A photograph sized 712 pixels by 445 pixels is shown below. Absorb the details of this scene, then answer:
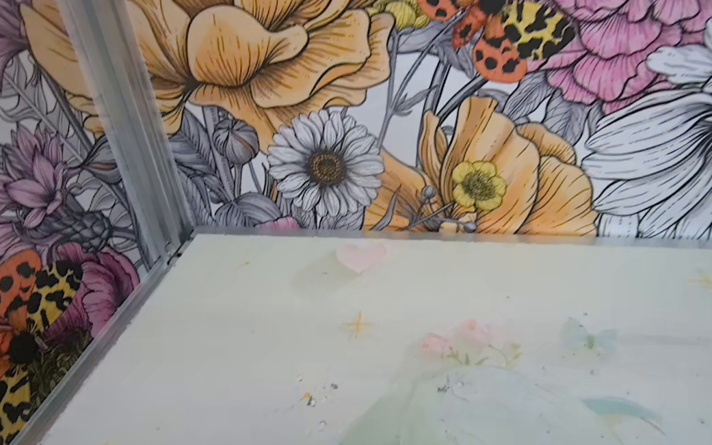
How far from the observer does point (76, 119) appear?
461 mm

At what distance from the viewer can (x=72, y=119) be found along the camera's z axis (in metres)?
0.46

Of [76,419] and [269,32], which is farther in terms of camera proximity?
[269,32]

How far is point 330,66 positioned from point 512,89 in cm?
18.0

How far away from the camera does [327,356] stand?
37.8 centimetres

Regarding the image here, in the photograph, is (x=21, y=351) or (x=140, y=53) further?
(x=140, y=53)

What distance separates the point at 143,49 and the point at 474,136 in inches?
13.44

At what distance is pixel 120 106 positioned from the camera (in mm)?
488

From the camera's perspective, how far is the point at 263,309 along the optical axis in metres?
0.43

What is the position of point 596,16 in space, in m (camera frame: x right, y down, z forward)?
(0.216, -0.173, 0.393)

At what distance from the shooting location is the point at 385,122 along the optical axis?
1.581 ft

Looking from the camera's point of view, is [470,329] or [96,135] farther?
[96,135]

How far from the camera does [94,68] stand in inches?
18.45

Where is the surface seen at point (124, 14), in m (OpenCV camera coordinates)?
(-0.217, -0.185, 0.476)

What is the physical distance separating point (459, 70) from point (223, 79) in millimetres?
239

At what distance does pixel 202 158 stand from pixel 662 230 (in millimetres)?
522

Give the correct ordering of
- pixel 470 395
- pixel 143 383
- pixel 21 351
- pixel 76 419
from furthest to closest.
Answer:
pixel 21 351
pixel 143 383
pixel 76 419
pixel 470 395

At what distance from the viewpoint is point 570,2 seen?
393 millimetres

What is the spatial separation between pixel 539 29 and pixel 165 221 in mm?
438

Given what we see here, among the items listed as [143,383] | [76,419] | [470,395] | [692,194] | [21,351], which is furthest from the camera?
[692,194]

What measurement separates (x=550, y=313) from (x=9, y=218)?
0.45 m

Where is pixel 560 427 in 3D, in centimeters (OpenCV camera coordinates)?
(14.2, 13.3, 30.0)

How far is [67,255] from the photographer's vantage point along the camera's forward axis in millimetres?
451
